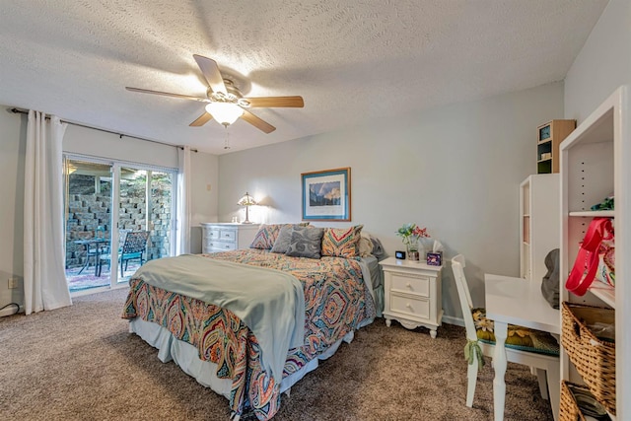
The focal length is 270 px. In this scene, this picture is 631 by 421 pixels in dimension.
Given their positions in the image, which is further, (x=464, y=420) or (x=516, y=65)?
(x=516, y=65)

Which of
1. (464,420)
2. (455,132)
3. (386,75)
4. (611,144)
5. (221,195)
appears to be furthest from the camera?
(221,195)

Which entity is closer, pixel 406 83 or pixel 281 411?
pixel 281 411

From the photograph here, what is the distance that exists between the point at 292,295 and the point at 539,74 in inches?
106

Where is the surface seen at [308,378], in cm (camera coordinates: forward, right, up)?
(190, -5, -120)

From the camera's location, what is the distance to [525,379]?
1.87 metres

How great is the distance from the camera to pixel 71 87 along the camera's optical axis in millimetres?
2488

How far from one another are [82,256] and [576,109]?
5.83 m

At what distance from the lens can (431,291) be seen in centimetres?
250

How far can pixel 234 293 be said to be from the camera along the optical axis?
166cm

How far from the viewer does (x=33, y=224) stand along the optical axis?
311 centimetres

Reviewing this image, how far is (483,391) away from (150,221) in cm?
486

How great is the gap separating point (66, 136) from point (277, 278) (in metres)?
3.75

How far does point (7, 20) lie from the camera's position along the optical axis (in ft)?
5.31

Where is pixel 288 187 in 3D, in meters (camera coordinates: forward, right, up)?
(4.20, -0.43, 0.36)

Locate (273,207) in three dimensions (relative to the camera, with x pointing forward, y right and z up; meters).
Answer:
(4.41, -0.69, 0.05)

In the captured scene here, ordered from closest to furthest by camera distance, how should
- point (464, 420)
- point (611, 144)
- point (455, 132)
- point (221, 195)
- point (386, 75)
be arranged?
point (611, 144), point (464, 420), point (386, 75), point (455, 132), point (221, 195)

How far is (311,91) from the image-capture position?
255 cm

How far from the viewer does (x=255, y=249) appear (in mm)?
3434

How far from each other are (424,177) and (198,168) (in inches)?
156

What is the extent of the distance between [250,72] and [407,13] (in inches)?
49.1

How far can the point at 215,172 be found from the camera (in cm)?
527

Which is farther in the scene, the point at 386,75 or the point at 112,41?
the point at 386,75
